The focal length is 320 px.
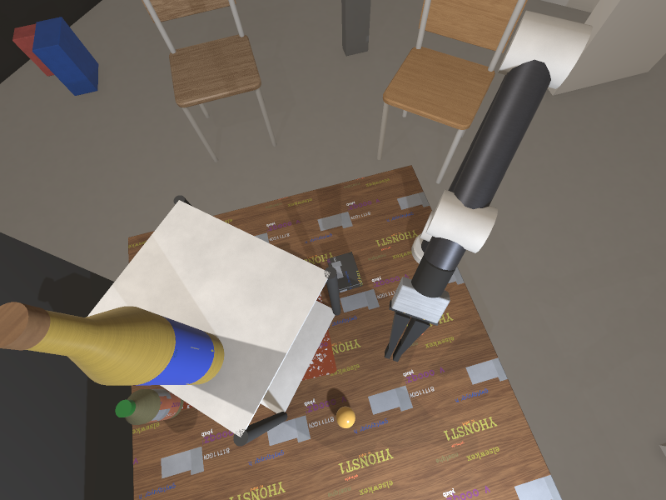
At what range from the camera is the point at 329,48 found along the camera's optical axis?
7.779ft

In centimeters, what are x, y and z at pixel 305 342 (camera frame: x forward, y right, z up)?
(78.8, -6.6, -22.5)

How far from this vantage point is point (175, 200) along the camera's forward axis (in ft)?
1.98

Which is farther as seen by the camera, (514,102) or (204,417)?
(204,417)

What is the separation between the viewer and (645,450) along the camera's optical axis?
1.34 m

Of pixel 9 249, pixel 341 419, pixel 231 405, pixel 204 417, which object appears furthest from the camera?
pixel 9 249

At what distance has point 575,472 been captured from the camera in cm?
132.7

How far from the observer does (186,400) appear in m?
0.47

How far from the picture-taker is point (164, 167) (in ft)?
6.64

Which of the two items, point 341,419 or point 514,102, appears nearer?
point 514,102

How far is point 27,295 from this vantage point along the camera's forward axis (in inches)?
32.07

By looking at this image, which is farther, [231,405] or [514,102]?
[231,405]

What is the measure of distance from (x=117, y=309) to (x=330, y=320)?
1.784ft

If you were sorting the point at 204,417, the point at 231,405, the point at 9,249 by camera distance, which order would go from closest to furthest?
the point at 231,405
the point at 204,417
the point at 9,249

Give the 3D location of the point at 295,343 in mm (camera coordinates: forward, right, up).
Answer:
(787, -91, -229)

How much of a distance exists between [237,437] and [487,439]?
552mm

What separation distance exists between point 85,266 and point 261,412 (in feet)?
5.33

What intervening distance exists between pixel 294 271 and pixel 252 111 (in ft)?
6.42

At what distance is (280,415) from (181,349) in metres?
0.39

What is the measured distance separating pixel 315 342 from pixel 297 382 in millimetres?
101

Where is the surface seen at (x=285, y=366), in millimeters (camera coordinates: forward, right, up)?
(768, -112, -277)

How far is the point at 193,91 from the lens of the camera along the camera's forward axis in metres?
1.62

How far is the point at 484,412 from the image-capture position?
71.8 centimetres
